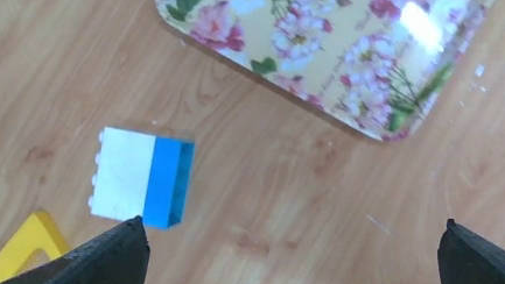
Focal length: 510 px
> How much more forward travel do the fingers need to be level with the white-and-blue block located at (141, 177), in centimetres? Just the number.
13.9
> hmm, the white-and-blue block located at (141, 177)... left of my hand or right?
left
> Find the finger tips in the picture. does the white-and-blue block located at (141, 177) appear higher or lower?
higher
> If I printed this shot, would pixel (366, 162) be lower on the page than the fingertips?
no
